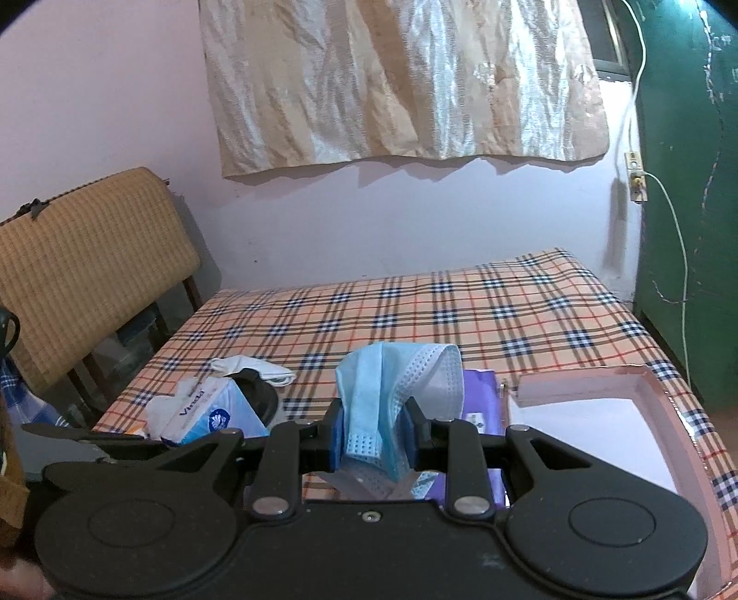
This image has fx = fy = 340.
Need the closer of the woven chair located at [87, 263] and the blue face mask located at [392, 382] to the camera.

blue face mask

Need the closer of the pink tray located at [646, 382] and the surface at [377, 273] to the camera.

pink tray located at [646, 382]

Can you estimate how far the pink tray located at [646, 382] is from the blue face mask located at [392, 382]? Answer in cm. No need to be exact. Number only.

35

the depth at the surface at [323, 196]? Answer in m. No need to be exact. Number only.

1.09

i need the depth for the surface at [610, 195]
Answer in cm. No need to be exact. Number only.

90

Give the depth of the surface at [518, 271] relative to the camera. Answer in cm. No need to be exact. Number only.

65

